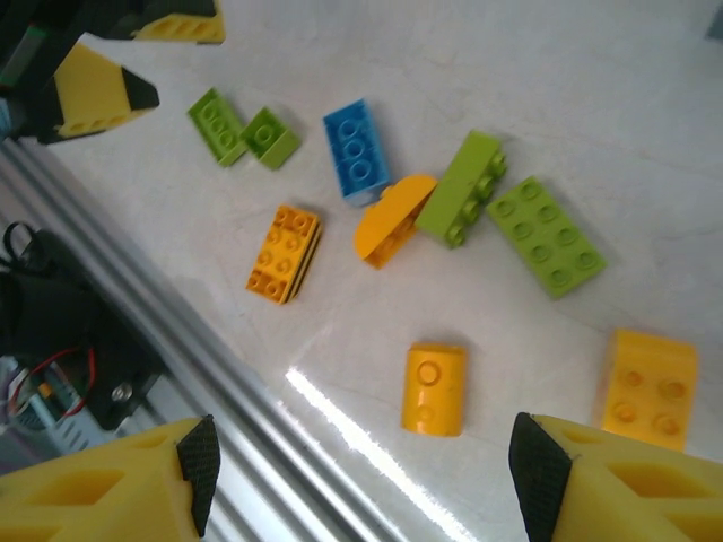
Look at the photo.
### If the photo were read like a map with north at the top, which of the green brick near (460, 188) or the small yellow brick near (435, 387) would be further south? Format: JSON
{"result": "the small yellow brick"}

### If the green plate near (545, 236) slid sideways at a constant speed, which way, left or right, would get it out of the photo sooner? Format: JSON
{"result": "right"}

